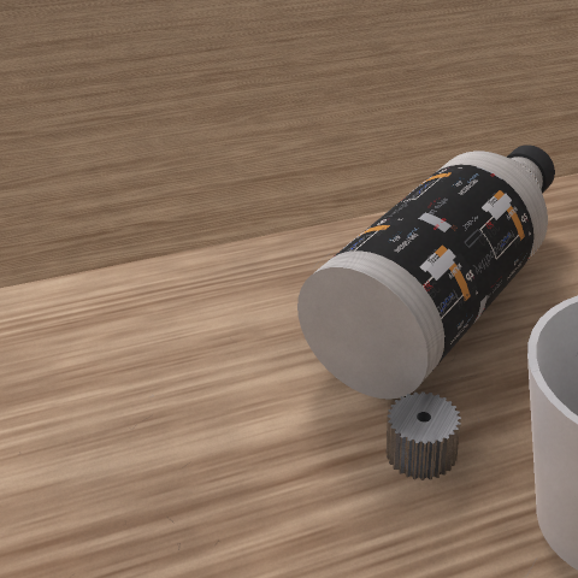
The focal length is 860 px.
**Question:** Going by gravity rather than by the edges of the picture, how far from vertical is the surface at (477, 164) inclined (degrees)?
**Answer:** 86°.

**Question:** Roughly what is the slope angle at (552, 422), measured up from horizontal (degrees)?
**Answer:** 81°.

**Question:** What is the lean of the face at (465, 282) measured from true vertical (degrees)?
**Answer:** 28°.

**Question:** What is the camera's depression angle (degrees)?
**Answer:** 36°.

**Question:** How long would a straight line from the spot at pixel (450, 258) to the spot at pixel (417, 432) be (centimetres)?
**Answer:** 8.1 centimeters.

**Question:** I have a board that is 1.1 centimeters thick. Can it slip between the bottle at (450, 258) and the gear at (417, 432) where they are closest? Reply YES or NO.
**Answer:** NO.

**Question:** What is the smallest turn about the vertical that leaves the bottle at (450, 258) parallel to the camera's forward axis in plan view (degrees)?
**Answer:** 39°.

